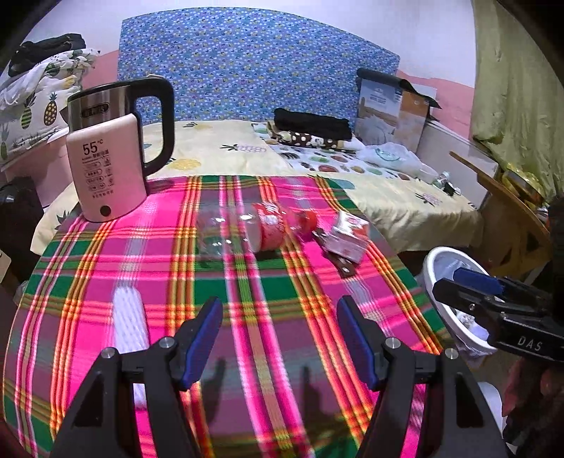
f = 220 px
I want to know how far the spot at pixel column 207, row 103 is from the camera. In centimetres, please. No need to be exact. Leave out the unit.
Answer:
106
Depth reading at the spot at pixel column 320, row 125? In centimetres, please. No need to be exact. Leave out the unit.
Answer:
100
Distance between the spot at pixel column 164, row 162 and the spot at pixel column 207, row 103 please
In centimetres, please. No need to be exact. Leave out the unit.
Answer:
104
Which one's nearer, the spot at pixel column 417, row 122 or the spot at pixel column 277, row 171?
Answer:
spot at pixel column 277, row 171
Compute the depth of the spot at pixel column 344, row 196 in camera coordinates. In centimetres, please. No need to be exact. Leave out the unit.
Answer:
44
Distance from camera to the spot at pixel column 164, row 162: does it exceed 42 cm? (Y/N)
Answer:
N
